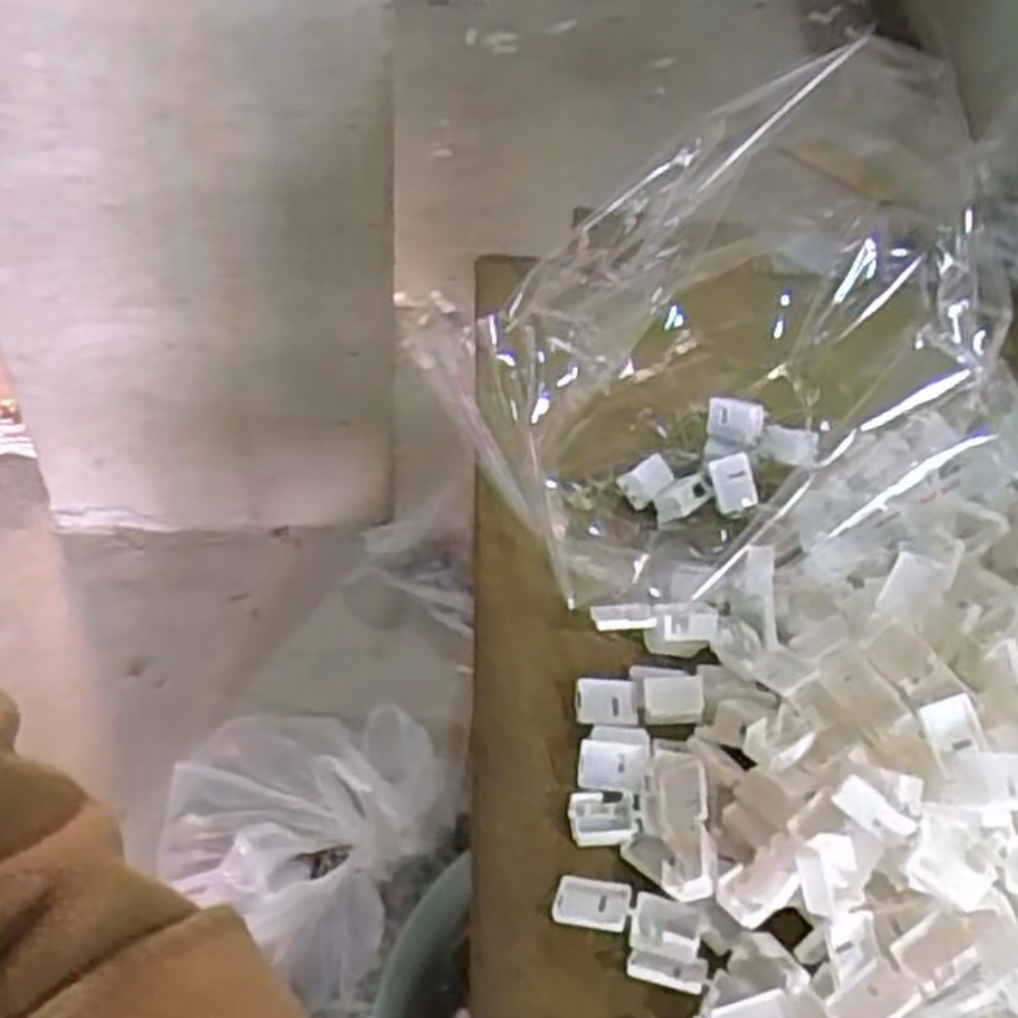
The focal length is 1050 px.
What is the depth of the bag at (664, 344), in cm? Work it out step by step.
Opposite edges: (478, 463), (973, 143)
Physical size ≈ 27.1 cm
Apparent size = sqrt((973 - 478)^2 + (463 - 143)^2) = 589 px
Depth = focal length * physical size / apparent size = 1050 * 27.1 / 589 = 48.3 cm
